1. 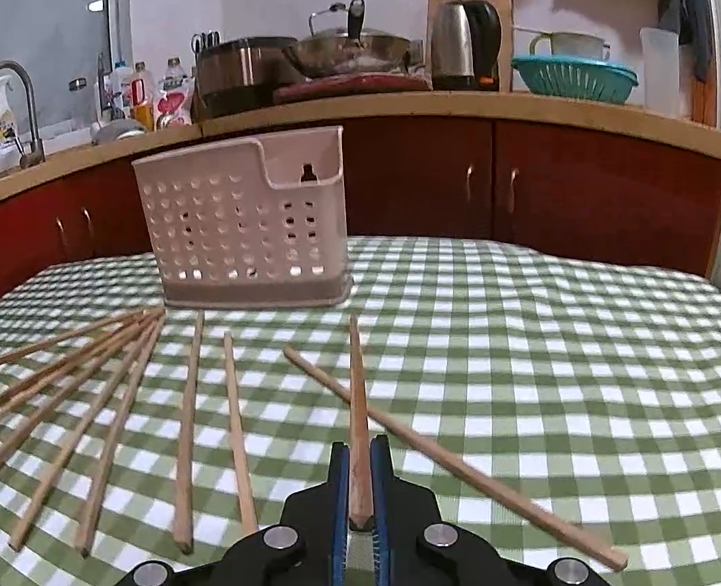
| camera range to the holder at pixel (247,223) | 0.335 metres |
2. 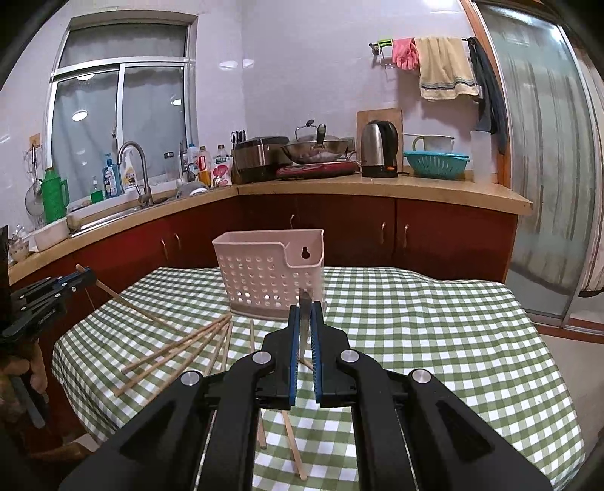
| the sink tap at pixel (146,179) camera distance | 1.016 metres |
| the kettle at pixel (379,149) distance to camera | 0.779 metres |
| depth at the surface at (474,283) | 0.419 metres |
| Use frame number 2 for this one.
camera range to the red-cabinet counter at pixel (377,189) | 0.631 metres |
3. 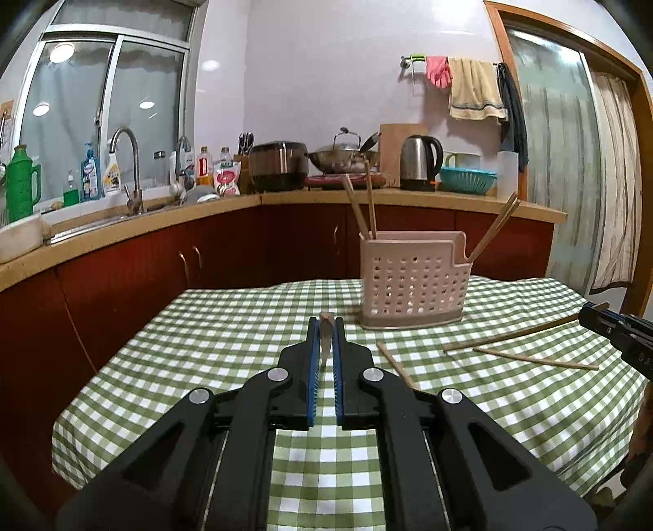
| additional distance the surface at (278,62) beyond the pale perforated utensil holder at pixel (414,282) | 0.896 metres |
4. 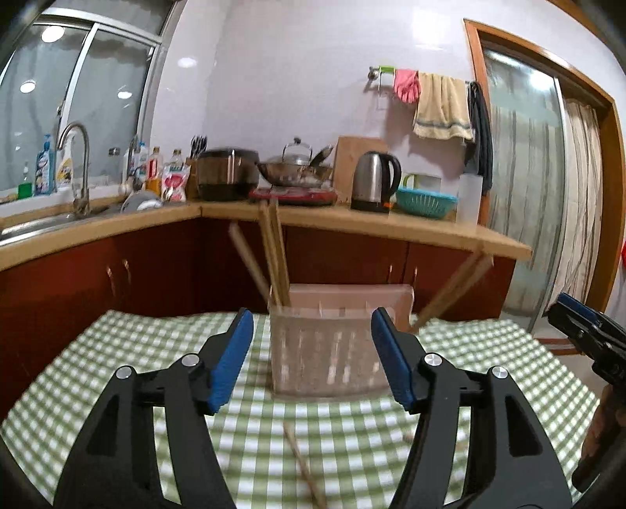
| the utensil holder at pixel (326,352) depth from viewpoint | 0.254 metres |
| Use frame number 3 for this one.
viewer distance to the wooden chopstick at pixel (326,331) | 0.127 metres |
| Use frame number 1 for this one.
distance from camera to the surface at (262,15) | 1.363 metres |
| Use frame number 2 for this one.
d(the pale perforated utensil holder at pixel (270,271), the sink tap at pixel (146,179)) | 1.135 metres |
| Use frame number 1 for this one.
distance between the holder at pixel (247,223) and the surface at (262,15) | 1.496 metres |
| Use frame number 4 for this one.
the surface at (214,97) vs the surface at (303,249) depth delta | 0.562 metres |
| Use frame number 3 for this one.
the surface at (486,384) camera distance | 0.242 metres |
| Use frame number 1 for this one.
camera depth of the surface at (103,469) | 0.182 metres |
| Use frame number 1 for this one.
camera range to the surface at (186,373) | 0.277 metres |
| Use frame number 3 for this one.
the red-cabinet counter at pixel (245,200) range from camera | 0.869 metres |
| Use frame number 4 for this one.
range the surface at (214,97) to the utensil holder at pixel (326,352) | 1.712 metres |
